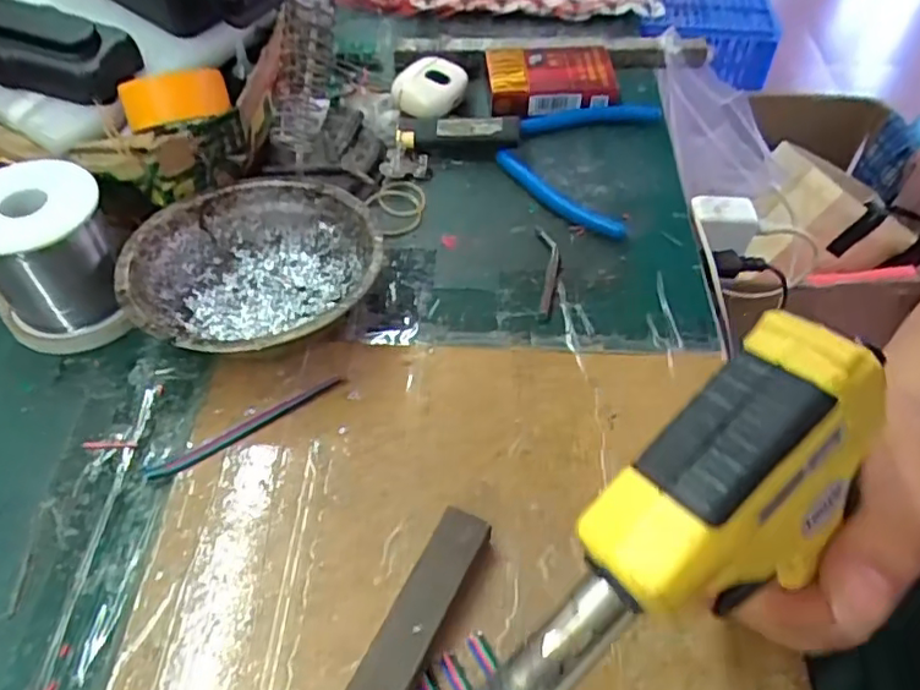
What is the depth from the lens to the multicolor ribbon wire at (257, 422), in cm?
32.3
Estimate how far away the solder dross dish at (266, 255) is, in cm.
35.7
